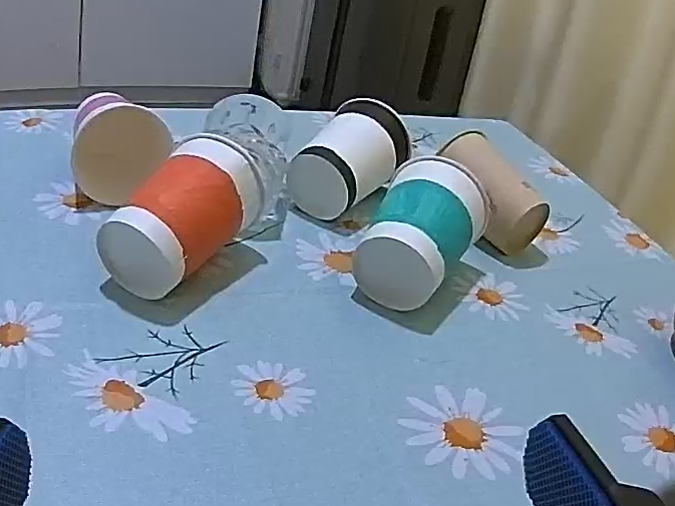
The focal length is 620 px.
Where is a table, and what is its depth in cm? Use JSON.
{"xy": [179, 485], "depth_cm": 25.5}
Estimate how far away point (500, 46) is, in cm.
128.3
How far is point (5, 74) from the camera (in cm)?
154.3
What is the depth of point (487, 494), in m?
0.270
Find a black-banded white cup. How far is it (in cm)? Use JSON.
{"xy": [344, 169], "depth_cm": 43.5}
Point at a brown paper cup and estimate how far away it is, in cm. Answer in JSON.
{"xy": [499, 194], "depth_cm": 44.1}
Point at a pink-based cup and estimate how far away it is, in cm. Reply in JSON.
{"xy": [118, 149], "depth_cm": 41.9}
